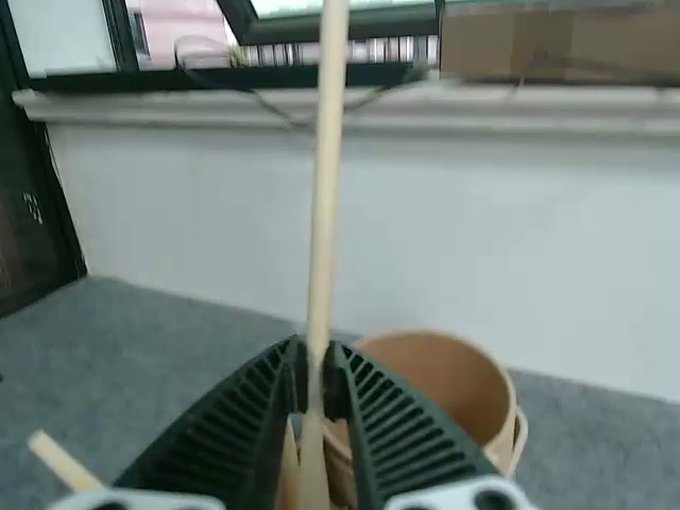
**Depth of point column 159, row 351 from the viewer (millimetres)?**
541

**Depth of point column 472, row 123 from the viewer (millimetres)?**
390

**Depth of point column 457, row 181 from the viewer (millimetres)?**
434

**Depth of point column 255, row 253 from the viewer (millimetres)?**
577

**Depth of point column 481, row 55 from the viewer (millimetres)?**
385

**Depth of point column 158, row 283 from the viewer (millimetres)?**
680

**How far does point column 295, row 367 lie from the point of view of this shot (millimetres)?**
116

